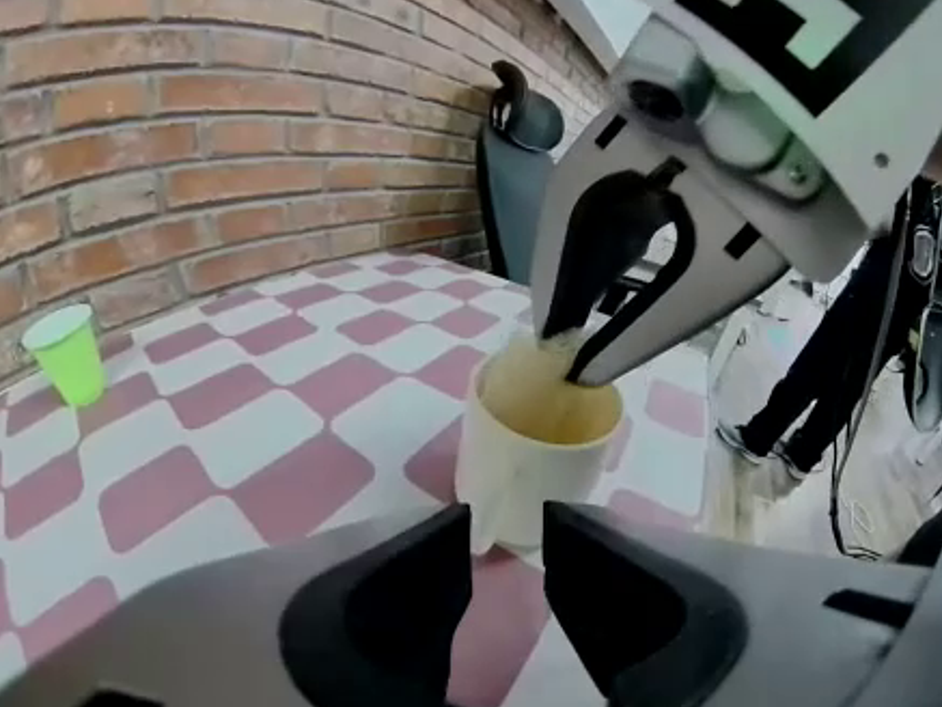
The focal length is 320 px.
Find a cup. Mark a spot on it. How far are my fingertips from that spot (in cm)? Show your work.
Where the fingertips would meet: at (533, 496), depth ≈ 11.0 cm
Cup: at (505, 473), depth ≈ 14.5 cm
Ahead = object depth − fingertip depth = 14.5 − 11.0 = 3.5 cm
Right of the fingertips ≈ -1.0 cm
Down from the fingertips ≈ 0.5 cm
Distance = √(ahead² + right² + down²) = √(3.5² + (-1.0)² + 0.5²) = 3.7 cm
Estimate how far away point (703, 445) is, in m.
0.282
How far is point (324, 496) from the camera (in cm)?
18.4
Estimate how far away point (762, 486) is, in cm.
120.8
